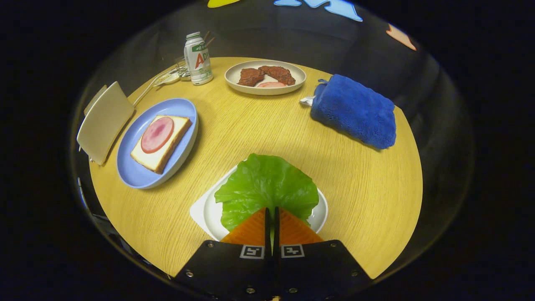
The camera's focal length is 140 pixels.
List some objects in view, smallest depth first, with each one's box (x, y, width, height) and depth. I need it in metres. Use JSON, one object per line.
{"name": "white plate", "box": [190, 166, 138, 75], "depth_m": 0.141}
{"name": "blue towel", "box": [311, 74, 85, 75], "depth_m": 0.194}
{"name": "brown meat patty", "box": [238, 68, 27, 19], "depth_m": 0.275}
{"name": "brown meat patty", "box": [258, 66, 38, 19], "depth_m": 0.291}
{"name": "white plate", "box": [225, 60, 81, 35], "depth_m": 0.296}

